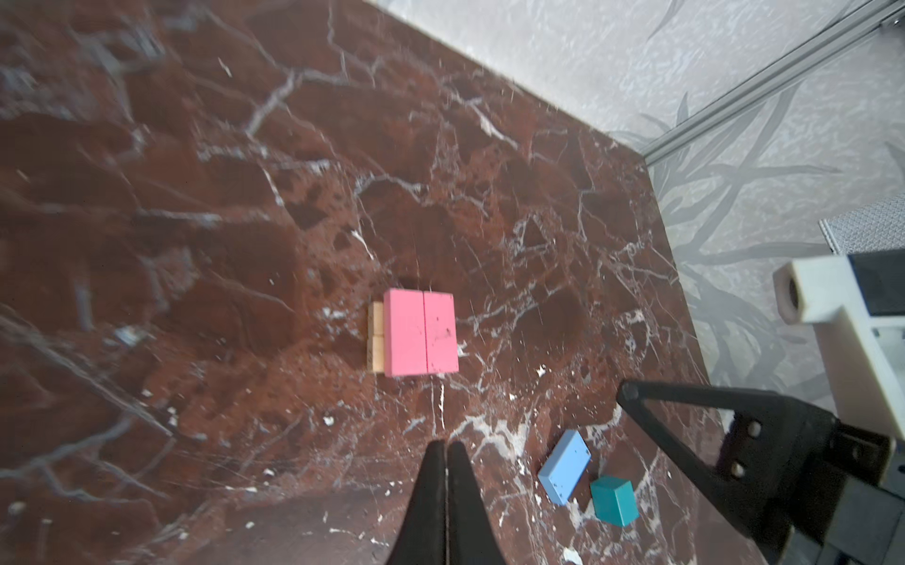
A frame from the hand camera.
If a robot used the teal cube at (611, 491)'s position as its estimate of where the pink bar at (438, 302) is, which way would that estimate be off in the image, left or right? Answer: Right.
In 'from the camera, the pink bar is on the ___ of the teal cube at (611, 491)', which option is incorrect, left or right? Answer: Right.
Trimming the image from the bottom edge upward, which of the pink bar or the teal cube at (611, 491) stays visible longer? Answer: The pink bar.
